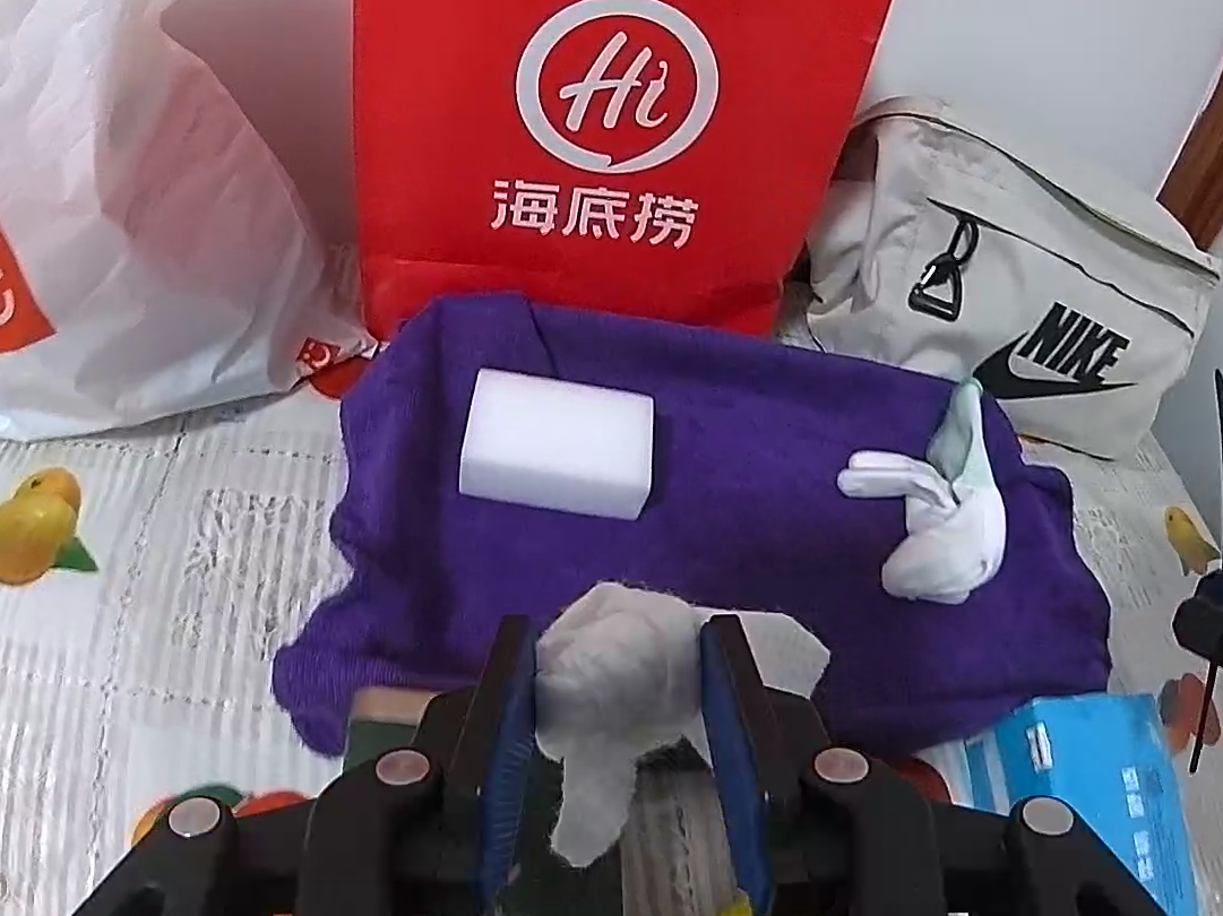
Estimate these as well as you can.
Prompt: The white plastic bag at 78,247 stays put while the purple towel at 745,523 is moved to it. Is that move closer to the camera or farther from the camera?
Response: Closer.

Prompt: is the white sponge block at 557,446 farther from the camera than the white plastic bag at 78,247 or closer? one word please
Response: Farther.

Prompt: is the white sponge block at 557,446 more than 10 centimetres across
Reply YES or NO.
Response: NO.

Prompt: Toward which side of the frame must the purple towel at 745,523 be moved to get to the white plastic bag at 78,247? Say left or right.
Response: Left.

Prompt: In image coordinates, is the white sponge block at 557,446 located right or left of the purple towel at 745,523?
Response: Left.

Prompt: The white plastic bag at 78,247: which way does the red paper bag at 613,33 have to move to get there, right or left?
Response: Left.

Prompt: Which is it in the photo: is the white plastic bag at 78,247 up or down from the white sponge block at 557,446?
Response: Up.

